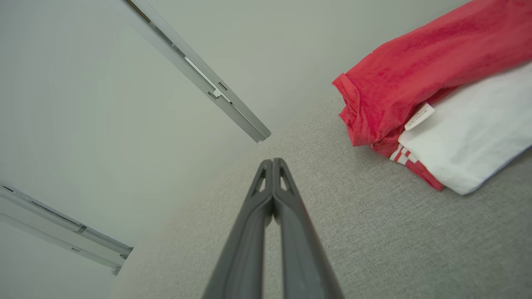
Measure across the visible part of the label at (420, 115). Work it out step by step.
True size ≈ 2.7 cm
Opposite edges: (406, 130), (430, 106)
Apparent size = √((430 - 406)² + (130 - 106)²) = 34 px
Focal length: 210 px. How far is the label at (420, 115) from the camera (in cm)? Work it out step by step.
Depth = focal length · true size / apparent size = 210 · 2.7 / 34 = 16.7 cm
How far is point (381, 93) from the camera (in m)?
0.222
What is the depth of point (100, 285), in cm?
94.2
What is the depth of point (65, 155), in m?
0.820
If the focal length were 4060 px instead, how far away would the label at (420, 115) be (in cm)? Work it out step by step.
Depth = focal length · true size / apparent size = 4060 · 2.7 / 34 = 322.4 cm
